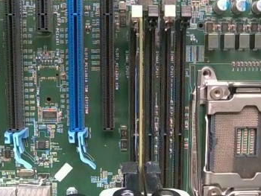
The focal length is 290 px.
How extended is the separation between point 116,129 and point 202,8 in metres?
0.101

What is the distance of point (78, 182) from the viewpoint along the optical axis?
0.678 ft

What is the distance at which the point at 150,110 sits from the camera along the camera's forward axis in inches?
7.89

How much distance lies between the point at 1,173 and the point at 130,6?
145 mm

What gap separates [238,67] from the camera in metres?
0.203

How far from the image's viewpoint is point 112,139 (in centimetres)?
20.4

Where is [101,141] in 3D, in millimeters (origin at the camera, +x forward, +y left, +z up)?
(204, 20, -30)

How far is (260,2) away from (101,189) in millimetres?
165

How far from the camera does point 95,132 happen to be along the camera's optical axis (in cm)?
20.2

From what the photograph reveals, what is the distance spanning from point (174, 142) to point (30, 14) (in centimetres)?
13.0

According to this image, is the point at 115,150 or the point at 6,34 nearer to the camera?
the point at 6,34

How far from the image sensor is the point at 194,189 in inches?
8.25

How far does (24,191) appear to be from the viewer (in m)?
0.200

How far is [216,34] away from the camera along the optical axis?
19.5 centimetres

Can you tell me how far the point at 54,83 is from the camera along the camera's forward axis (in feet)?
0.644

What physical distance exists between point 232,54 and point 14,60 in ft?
0.481

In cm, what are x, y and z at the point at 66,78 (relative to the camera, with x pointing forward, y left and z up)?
(19.6, 4.4, 1.3)

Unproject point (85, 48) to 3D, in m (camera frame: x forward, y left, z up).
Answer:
(0.195, 0.030, 0.034)

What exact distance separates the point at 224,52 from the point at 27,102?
13.9 centimetres
